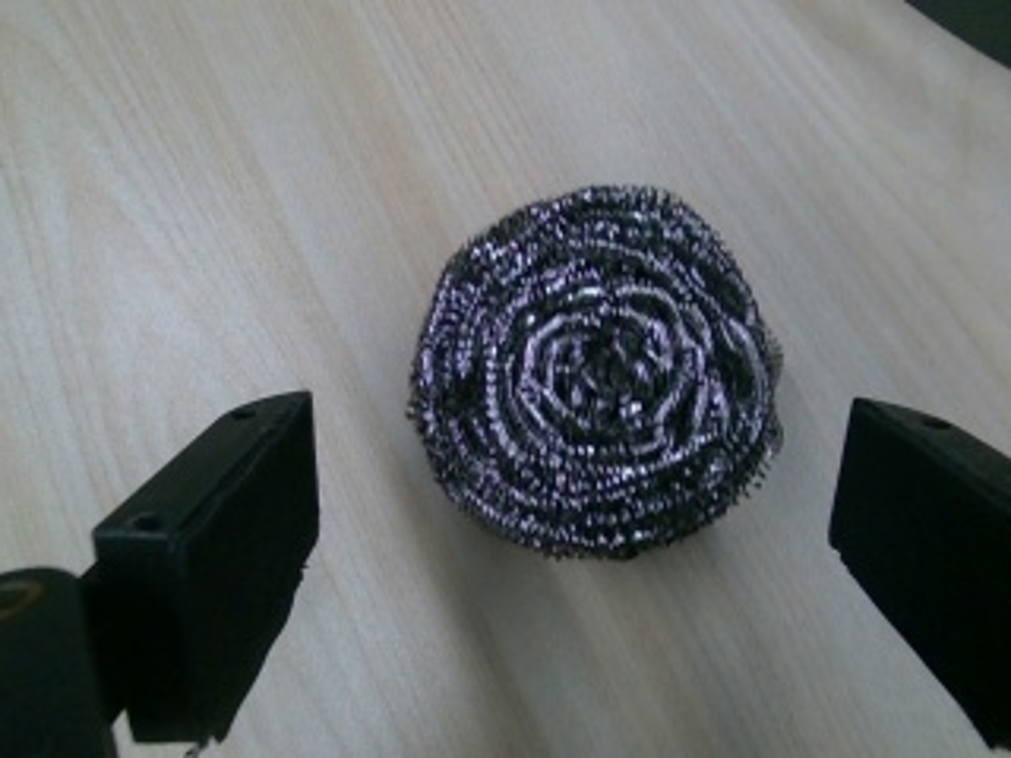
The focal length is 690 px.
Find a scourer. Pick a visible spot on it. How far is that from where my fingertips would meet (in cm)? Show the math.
Where the fingertips would meet: at (561, 431), depth ≈ 11.2 cm
Scourer: at (598, 393), depth ≈ 9.8 cm
Forward = object depth - fingertip depth = 9.8 - 11.2 = -1.4 cm
Right of the fingertips ≈ 0.4 cm
Down from the fingertips ≈ -0.6 cm
Total distance = sqrt(forward^2 + right^2 + down^2) = sqrt((-1.4)^2 + 0.4^2 + (-0.6)^2) = 1.6 cm
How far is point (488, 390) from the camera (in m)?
0.101
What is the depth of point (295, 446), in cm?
8.9
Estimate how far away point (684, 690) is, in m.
0.130
